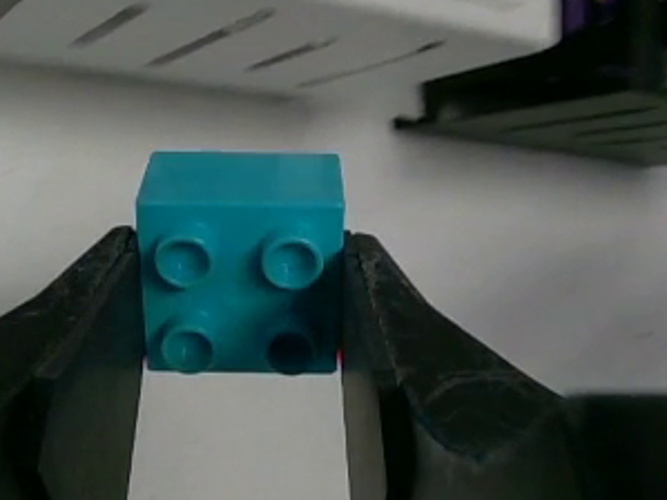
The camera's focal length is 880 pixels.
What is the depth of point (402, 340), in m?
0.10
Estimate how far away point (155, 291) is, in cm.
13.6
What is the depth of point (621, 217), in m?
0.48
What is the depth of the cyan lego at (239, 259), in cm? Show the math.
Actual span ≈ 3.5 cm
Endpoints: (237, 370), (242, 154)
Span in pixels = √((242 - 237)² + (370 - 154)²) = 216 px
Distance from the camera = focal length × actual span / span in pixels = 880 × 3.5 / 216 = 14.3 cm
